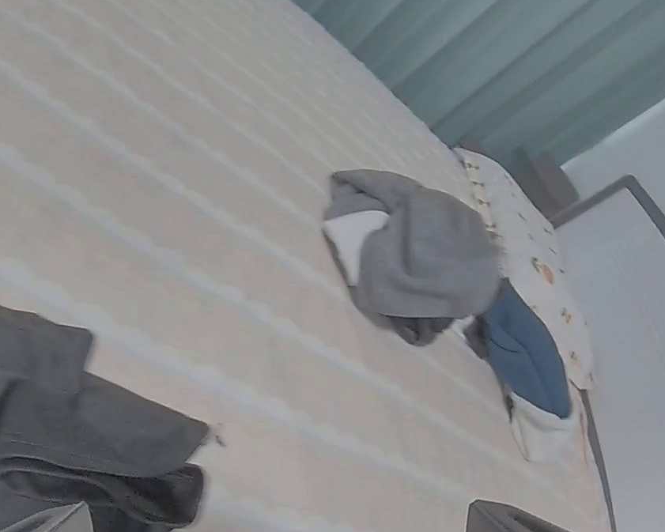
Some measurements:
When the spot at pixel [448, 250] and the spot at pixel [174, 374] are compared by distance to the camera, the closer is the spot at pixel [174, 374].
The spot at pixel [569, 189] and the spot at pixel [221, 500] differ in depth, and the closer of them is the spot at pixel [221, 500].
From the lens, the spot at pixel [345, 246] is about 18 inches away.
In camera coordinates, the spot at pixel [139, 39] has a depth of 16 inches.
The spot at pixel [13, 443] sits 6 inches from the camera.
